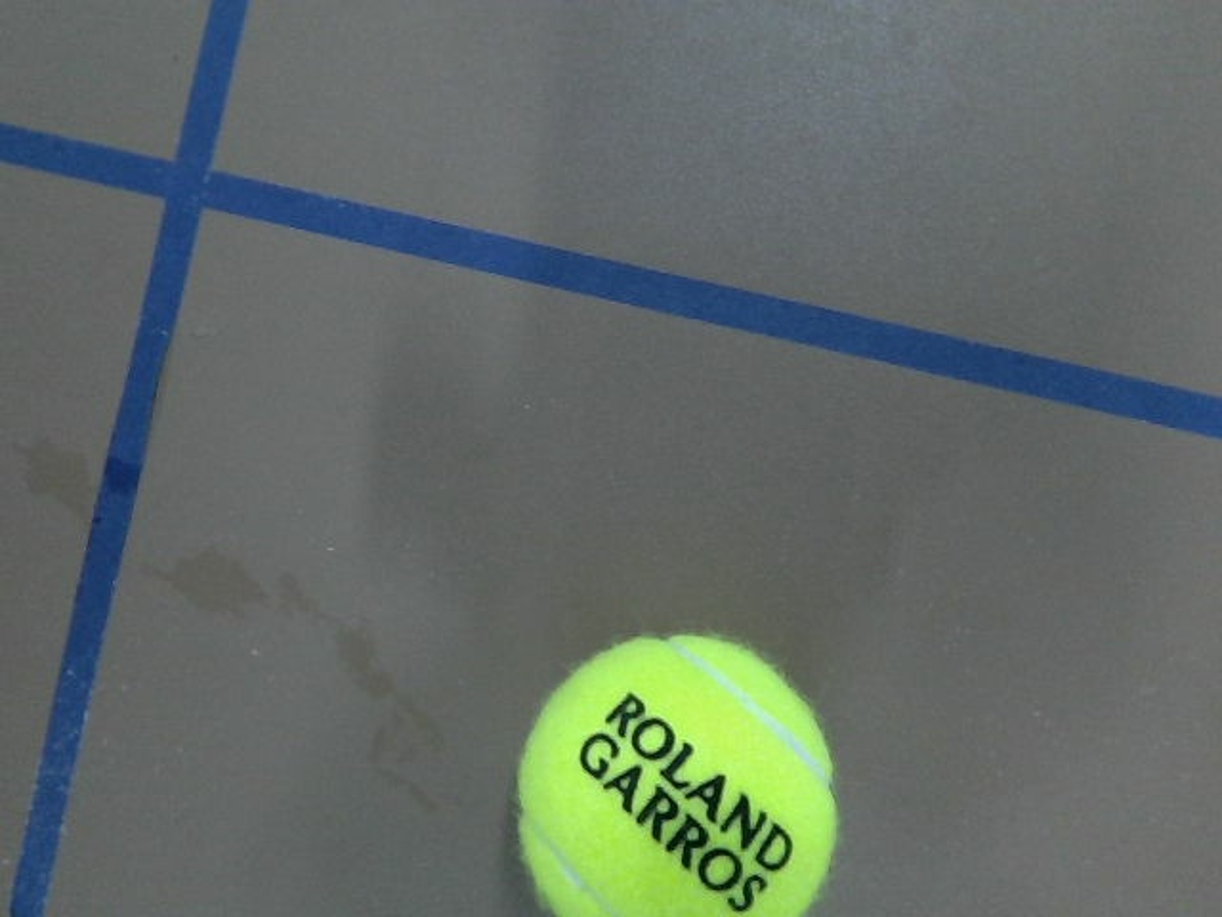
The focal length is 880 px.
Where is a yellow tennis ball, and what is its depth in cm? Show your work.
Location: (676, 768)
Edges: (520, 776), (831, 776)
Apparent size = 831 - 520 = 311 px
Physical size ≈ 6.5 cm
Depth = focal length · physical size / apparent size = 880 · 6.5 / 311 = 18.4 cm
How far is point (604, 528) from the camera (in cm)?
23.1
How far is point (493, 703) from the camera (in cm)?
23.3
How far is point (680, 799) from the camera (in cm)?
16.6
